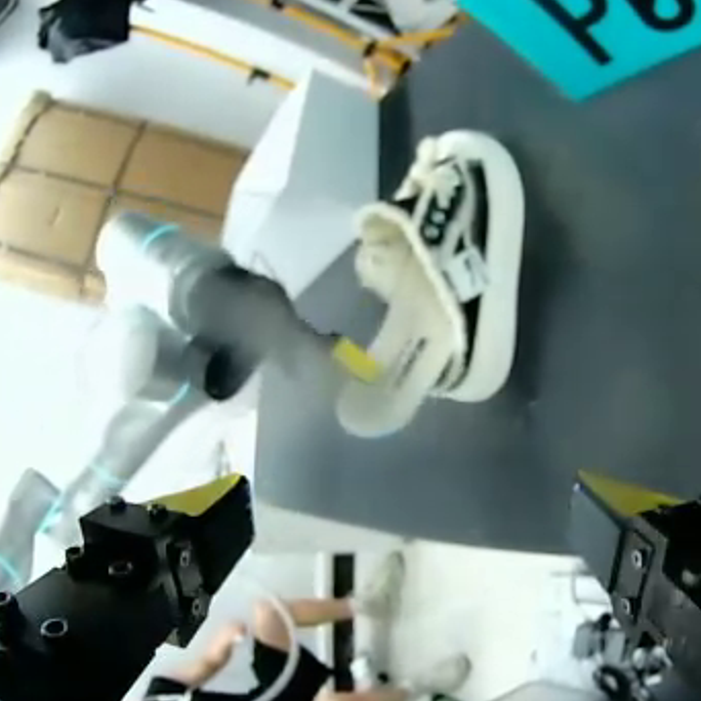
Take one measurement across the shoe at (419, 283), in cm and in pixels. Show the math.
Actual size: about 13.9 cm
Edges: (357, 277), (518, 295)
Size in the image = sqrt((518 - 357)^2 + (295 - 277)^2) = 162 px
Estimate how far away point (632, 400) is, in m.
0.250
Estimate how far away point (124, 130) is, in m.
1.372
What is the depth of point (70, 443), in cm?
111.7
